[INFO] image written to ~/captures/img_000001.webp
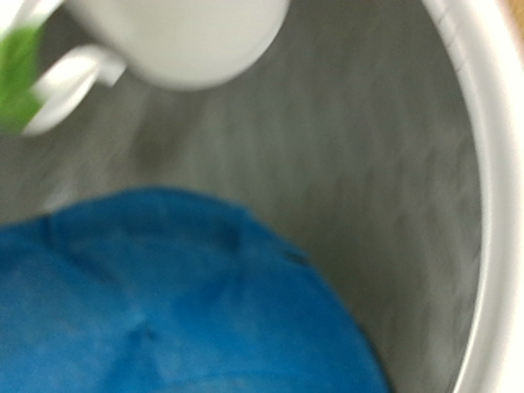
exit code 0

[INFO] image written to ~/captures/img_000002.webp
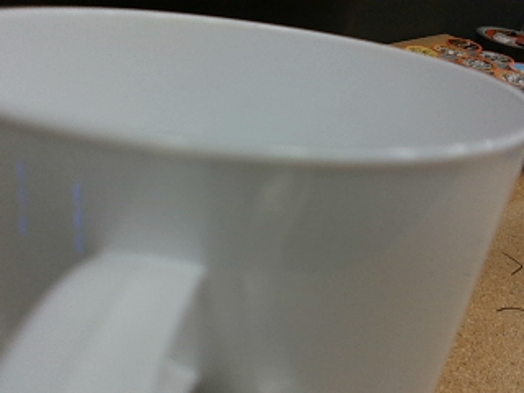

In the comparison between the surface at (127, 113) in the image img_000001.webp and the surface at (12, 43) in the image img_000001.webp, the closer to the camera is the surface at (12, 43) in the image img_000001.webp.
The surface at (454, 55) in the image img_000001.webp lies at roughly 16.6 cm from the camera.
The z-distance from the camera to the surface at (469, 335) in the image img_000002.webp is 32.0 cm.
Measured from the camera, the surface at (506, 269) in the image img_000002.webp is 38.0 cm away.
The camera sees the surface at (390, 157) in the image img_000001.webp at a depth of 16.2 cm.
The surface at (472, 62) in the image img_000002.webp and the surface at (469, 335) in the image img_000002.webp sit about 43.5 cm from each other.
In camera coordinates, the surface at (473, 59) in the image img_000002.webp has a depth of 65.5 cm.
